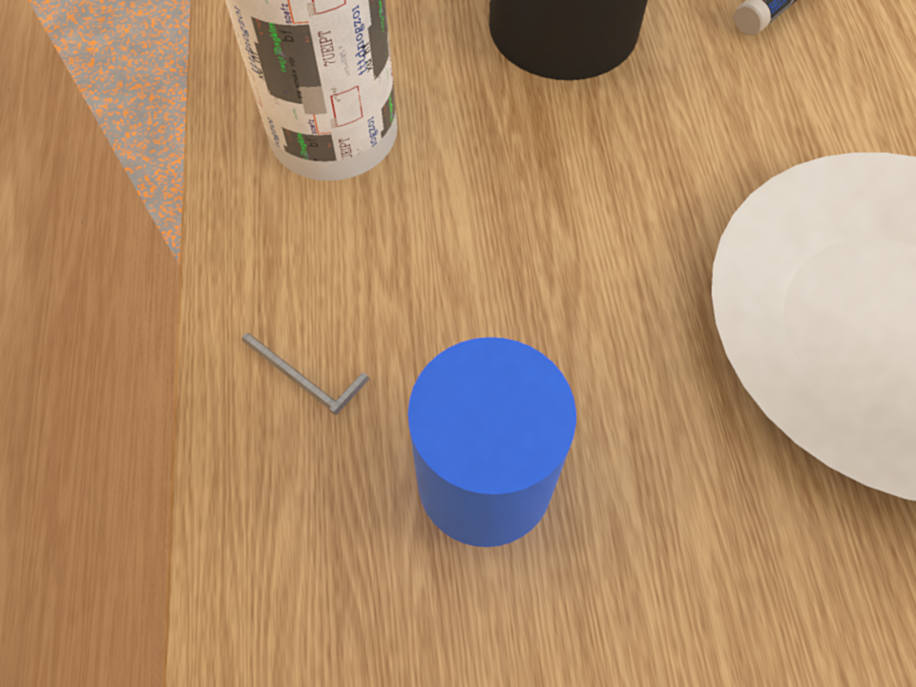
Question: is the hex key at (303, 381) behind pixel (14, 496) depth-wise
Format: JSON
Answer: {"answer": false}

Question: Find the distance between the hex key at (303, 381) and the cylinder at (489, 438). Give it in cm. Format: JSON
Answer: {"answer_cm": 11.8}

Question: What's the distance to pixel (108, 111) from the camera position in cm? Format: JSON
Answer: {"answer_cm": 140.2}

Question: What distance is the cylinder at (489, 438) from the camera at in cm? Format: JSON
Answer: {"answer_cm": 27.4}

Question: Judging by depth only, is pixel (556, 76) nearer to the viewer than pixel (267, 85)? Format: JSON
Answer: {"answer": false}

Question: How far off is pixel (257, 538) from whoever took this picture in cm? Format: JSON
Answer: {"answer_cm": 33.5}

